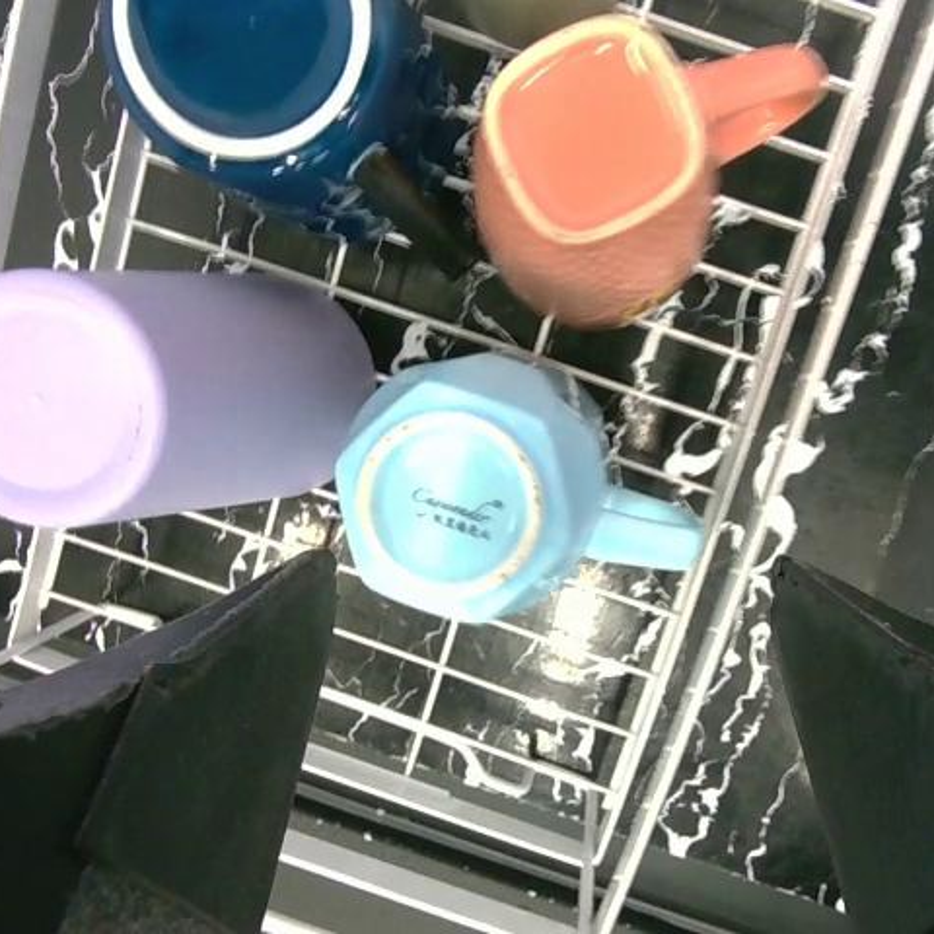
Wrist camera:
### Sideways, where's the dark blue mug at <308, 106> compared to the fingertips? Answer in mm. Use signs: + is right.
-64

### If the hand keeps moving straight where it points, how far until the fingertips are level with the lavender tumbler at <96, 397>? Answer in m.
0.044

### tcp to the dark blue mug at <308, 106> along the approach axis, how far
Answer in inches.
4.9

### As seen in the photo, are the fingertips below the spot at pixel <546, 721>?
no

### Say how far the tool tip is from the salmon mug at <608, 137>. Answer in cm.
10.8

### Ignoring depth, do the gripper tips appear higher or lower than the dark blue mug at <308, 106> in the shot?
lower

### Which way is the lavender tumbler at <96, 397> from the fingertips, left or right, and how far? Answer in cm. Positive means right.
-10.3

